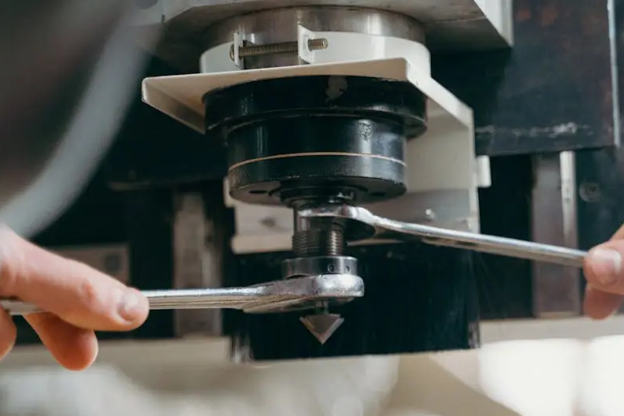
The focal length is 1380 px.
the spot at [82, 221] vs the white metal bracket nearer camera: The white metal bracket.
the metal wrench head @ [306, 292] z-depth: 54.8 centimetres.
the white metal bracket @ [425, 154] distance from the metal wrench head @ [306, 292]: 10.6 centimetres.
